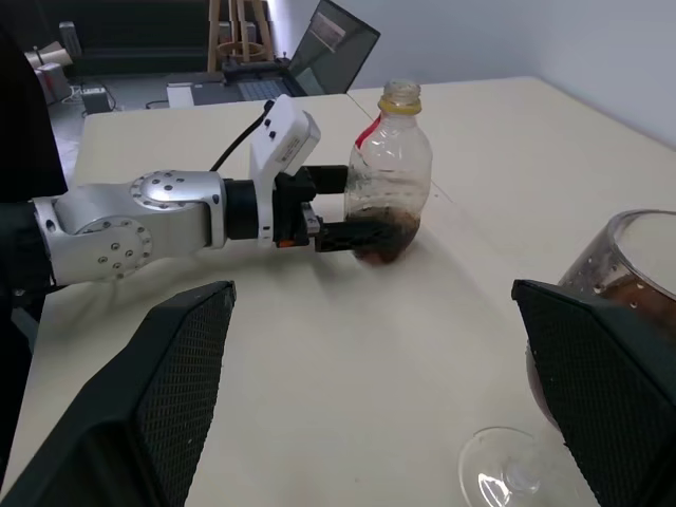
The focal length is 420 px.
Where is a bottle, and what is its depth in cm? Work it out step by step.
Position in the image: (391, 158)
Opposite edges: (375, 264), (405, 80)
Size in the image = sqrt((405 - 375)**2 + (264 - 80)**2) = 186 px
Physical size ~ 15.6 cm
Depth = focal length * physical size / size in the image = 420 * 15.6 / 186 = 35.2 cm
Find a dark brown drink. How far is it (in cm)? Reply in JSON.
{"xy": [402, 224], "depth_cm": 35.5}
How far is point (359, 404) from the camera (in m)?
0.273
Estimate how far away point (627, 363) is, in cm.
6.5
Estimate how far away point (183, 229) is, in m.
0.297
